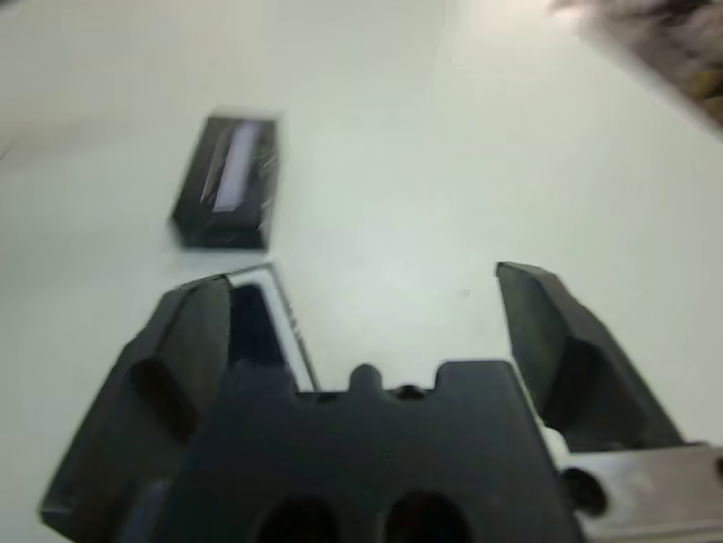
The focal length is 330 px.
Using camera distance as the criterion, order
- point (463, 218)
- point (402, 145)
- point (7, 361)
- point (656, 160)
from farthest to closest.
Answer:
point (656, 160) → point (402, 145) → point (463, 218) → point (7, 361)

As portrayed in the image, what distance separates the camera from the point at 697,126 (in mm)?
408

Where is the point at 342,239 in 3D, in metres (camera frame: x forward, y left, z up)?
(0.238, 0.022, 0.036)

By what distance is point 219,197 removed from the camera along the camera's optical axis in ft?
0.69

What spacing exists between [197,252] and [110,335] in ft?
0.22

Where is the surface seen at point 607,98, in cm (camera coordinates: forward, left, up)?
(41.6, -29.4, 24.1)

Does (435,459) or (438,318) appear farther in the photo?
(438,318)

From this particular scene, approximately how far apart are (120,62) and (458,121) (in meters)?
0.34

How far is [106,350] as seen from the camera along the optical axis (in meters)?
0.18

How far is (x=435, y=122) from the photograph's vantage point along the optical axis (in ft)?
1.11

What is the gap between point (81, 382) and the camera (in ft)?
0.54

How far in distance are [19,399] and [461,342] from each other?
232 millimetres

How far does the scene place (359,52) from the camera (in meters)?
0.40

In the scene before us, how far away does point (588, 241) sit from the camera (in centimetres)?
27.3

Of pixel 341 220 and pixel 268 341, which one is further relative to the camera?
pixel 341 220

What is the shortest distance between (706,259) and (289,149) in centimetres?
36.6

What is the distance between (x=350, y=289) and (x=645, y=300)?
0.714ft

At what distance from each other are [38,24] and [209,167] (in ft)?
1.17

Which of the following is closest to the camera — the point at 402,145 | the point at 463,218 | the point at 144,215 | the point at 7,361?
the point at 7,361

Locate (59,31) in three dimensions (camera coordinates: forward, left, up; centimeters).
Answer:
(33.8, 33.7, 27.8)

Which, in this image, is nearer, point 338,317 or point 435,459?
point 435,459

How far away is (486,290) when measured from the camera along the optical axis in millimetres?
232

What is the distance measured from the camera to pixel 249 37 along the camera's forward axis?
376 millimetres
